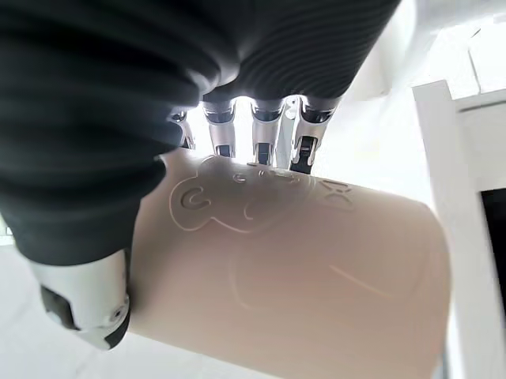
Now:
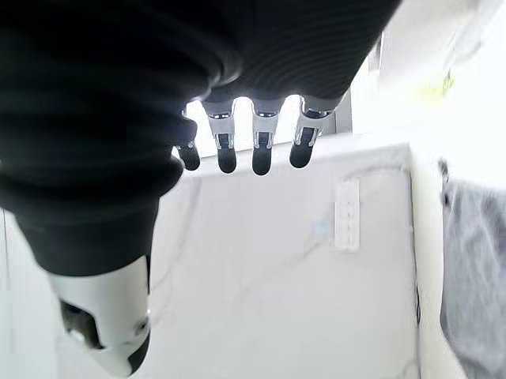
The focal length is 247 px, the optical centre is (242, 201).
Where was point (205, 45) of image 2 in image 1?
on the gripper
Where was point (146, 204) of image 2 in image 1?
on the gripper
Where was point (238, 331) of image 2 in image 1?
out of view
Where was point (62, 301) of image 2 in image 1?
on the gripper
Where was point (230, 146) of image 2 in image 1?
moved
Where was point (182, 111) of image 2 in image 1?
on the gripper
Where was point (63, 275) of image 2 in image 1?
on the gripper
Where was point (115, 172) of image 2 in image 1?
on the gripper
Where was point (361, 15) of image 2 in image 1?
on the gripper
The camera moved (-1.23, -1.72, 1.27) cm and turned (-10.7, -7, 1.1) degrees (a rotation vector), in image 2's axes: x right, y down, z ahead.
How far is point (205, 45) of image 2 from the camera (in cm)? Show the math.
Match in image 1: it moves with the camera, so can't triangulate
Depth: about 6.0 cm
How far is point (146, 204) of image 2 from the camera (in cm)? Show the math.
Match in image 1: it moves with the camera, so can't triangulate
Depth: about 6.6 cm
